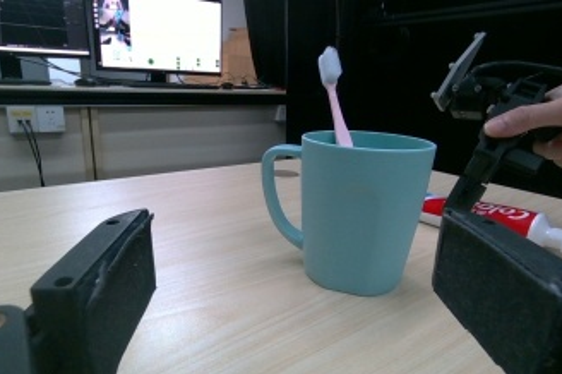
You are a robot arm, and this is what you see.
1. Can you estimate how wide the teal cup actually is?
11.2 cm.
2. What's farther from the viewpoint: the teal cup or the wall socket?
The wall socket.
